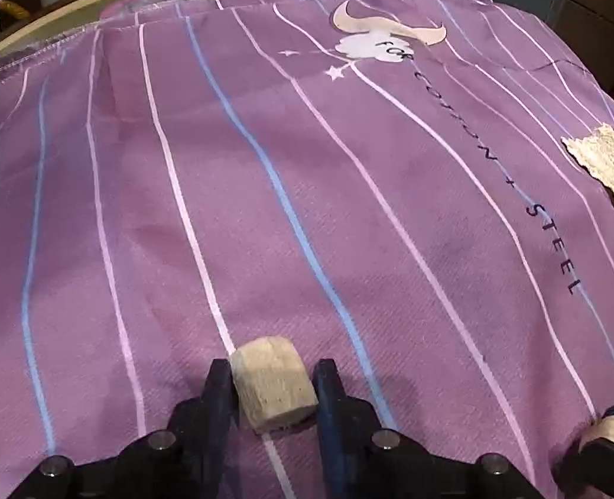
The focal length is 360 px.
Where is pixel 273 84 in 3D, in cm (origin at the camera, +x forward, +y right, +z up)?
(21.4, -1.9, 10.5)

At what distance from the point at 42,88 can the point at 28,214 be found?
132mm

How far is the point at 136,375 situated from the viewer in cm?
11.7

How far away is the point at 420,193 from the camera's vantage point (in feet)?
0.547

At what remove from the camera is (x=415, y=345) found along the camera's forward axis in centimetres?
13.2

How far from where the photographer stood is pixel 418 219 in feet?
0.526

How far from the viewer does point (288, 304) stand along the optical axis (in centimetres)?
13.8

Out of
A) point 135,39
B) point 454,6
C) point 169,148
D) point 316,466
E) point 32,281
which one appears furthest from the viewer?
point 454,6

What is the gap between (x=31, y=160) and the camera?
0.574 ft

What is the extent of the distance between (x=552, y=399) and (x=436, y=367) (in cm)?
5.9

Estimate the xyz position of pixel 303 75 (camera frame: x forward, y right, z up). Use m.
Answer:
(0.218, 0.000, 0.113)

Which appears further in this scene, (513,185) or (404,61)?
(404,61)

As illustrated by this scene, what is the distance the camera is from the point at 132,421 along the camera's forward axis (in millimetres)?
108

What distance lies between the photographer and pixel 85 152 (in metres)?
0.167

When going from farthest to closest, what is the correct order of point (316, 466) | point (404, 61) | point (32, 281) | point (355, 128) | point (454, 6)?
point (454, 6) > point (404, 61) > point (355, 128) > point (32, 281) > point (316, 466)

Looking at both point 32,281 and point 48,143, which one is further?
point 48,143

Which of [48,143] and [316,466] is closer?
[316,466]

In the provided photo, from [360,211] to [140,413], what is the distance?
12.4cm

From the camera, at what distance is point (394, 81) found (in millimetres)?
208

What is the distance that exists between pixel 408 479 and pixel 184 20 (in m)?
0.357

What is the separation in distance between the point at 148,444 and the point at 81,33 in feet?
1.191

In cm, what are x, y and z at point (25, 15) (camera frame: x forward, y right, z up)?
(84.8, -102.7, 93.5)

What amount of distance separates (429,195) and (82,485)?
0.172 meters
